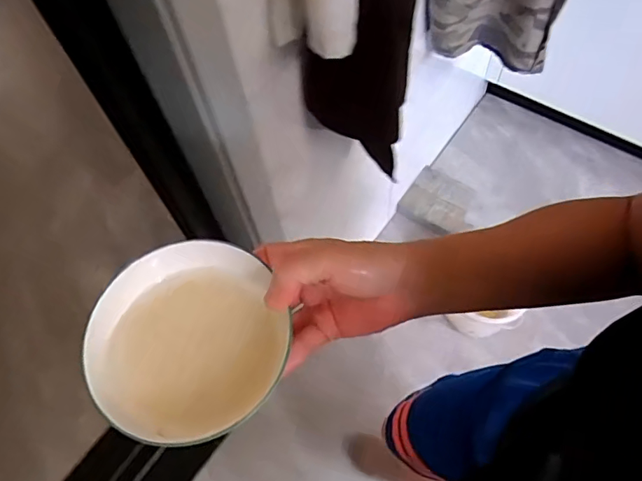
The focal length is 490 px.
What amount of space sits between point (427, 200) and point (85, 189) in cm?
110.5

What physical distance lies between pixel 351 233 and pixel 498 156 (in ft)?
1.84

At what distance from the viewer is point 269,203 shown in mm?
866

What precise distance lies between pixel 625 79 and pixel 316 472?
1.54 meters

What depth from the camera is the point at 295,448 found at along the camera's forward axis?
49.71 inches

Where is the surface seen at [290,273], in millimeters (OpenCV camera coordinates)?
(-19, 21, 316)

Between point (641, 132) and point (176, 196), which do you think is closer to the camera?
point (176, 196)

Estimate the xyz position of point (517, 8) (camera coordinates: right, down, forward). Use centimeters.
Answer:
(37.2, -44.2, 90.9)

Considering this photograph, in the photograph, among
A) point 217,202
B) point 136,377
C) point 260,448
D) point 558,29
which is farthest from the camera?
point 558,29

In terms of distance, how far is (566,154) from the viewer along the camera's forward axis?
5.212ft

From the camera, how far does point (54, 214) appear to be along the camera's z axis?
1585 mm

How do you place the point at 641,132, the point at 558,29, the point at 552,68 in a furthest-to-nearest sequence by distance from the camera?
1. the point at 641,132
2. the point at 552,68
3. the point at 558,29

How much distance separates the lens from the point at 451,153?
5.269 ft

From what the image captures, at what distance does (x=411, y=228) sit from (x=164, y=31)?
1174 mm

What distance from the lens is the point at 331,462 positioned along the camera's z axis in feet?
4.10

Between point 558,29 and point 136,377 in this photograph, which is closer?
point 136,377

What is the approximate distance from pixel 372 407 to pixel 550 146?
1045 millimetres

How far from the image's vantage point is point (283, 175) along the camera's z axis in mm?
1451

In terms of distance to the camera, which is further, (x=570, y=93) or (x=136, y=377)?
(x=570, y=93)

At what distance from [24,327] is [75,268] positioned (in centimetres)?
21.6

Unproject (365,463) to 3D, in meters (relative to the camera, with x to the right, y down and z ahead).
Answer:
(0.114, 0.562, 1.227)

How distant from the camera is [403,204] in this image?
4.927 feet

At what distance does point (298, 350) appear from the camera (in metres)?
0.35
